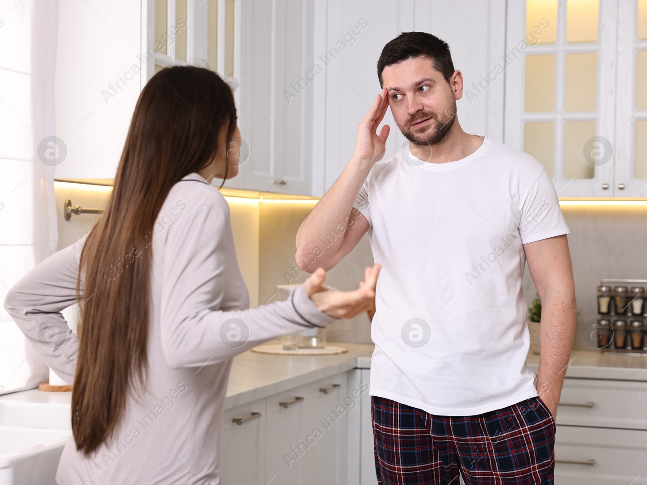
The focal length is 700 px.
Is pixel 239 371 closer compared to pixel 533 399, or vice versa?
pixel 533 399

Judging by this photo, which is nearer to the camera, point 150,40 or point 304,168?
point 150,40

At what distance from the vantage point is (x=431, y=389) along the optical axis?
139 cm

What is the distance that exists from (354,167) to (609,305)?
1785mm

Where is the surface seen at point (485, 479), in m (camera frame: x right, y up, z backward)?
(0.32, -0.47, -1.38)

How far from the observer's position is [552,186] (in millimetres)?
1459

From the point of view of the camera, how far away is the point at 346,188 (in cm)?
147

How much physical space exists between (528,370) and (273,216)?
1977mm

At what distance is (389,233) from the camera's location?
1496 mm

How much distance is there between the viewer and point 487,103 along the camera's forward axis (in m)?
2.69

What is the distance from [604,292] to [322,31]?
156 cm

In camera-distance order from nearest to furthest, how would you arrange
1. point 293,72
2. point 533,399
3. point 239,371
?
1. point 533,399
2. point 239,371
3. point 293,72

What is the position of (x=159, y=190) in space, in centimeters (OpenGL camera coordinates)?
(-22, 7, -93)

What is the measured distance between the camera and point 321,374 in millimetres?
2303

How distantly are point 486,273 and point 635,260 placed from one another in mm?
1735

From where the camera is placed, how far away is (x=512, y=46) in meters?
2.69

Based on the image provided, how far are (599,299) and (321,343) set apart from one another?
1.14 metres

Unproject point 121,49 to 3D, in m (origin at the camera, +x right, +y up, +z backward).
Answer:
(-0.53, 0.50, -1.83)

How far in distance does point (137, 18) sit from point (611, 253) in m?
2.08

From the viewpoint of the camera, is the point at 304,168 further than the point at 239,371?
Yes

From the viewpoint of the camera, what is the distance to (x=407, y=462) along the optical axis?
4.66ft

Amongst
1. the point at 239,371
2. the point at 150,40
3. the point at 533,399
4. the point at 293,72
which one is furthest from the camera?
the point at 293,72

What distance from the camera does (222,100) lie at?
1000mm
